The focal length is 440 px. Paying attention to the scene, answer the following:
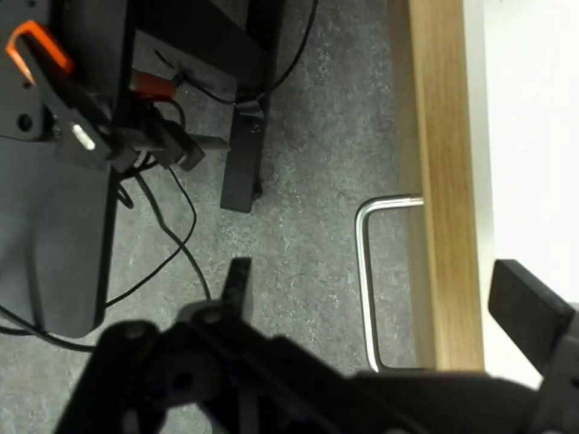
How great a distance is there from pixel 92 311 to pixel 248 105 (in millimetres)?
723

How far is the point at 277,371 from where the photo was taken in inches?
3.47

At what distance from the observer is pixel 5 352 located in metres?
1.361

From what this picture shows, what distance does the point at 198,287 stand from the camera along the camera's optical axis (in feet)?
3.885

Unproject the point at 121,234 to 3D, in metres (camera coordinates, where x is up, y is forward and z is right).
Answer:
(-0.047, 1.196, -0.458)

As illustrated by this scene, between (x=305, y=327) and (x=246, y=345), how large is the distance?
1092 mm

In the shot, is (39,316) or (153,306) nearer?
(39,316)

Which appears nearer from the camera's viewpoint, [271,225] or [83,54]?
[83,54]

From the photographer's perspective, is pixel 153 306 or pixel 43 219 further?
pixel 153 306

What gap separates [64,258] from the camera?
12.99 inches

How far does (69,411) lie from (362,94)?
1.017 meters

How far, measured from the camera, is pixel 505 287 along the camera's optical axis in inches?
5.84

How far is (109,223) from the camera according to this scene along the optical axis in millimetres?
321

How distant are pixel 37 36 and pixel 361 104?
830 millimetres

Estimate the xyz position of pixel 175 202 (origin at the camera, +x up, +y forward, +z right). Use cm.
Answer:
(3.7, 114.8, -29.7)

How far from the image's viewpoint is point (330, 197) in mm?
1083

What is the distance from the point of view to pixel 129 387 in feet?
0.292
